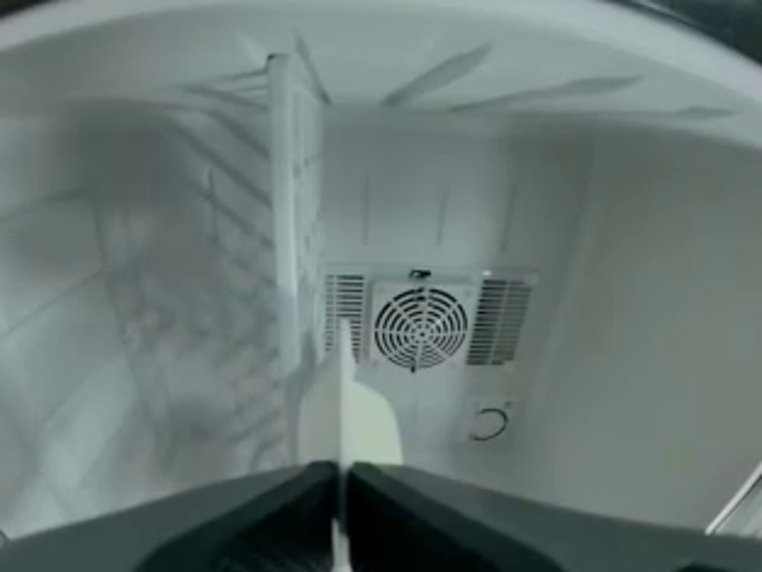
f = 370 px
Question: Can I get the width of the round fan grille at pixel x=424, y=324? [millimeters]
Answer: 77 mm

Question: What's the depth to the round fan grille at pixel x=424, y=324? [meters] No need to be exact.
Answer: 0.30 m

